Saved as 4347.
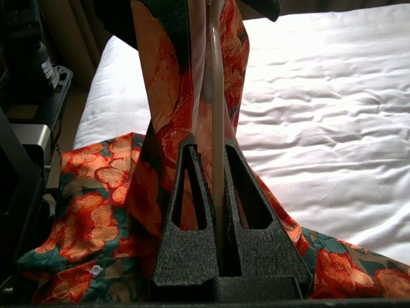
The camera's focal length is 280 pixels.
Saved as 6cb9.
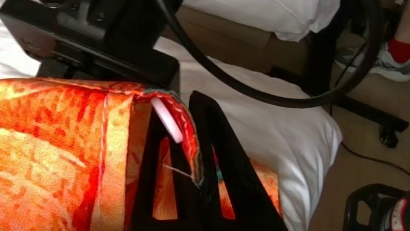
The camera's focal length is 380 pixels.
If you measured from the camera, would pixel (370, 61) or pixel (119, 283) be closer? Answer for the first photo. pixel (119, 283)
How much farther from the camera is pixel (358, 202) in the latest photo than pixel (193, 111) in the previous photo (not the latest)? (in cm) 38.8
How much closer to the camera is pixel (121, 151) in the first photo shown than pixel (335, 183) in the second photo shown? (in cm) 75.9
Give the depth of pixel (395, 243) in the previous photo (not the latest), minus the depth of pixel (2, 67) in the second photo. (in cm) -15.4
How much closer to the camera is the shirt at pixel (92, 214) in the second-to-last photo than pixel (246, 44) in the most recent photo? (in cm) 104.0
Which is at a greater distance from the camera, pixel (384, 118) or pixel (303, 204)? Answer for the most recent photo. pixel (384, 118)
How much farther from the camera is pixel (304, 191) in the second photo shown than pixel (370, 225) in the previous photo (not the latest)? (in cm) 14.9
